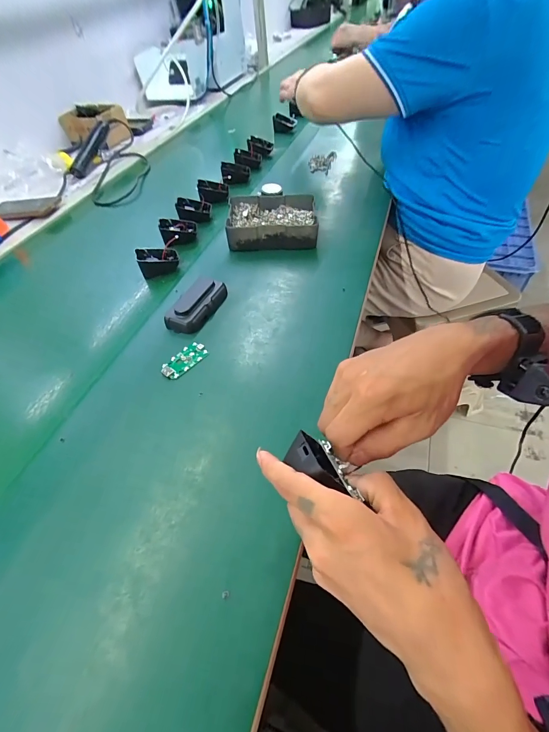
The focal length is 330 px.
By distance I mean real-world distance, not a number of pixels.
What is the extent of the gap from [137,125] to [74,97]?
0.277 m

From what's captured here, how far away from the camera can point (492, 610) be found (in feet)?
1.051

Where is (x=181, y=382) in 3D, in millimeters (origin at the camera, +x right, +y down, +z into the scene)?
(-117, 20, 409)

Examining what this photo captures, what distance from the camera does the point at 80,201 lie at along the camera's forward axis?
2.540 ft

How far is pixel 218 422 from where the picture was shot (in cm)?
37.7

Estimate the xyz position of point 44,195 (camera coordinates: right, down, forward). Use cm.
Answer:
(-59.1, -43.7, 83.7)

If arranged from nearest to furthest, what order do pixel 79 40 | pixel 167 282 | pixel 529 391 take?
pixel 529 391, pixel 167 282, pixel 79 40

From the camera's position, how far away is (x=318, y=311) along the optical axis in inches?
19.03

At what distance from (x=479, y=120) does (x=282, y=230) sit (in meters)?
0.384

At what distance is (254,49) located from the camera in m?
1.513

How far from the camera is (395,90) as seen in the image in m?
0.581

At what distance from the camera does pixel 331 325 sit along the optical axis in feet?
1.539

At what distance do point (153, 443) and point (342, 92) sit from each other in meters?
0.687

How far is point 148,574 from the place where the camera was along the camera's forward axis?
0.944ft

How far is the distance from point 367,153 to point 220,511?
99.7 centimetres

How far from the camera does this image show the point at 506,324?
277 millimetres

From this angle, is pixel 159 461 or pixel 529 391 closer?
pixel 529 391

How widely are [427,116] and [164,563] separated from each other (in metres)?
0.777

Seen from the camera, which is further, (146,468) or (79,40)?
(79,40)

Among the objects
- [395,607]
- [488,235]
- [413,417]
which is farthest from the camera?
[488,235]

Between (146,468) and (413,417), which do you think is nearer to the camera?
(413,417)

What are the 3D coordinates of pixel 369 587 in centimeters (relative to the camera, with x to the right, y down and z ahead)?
(5.3, 12.2, 18.0)

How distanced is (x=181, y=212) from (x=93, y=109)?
2.405 feet
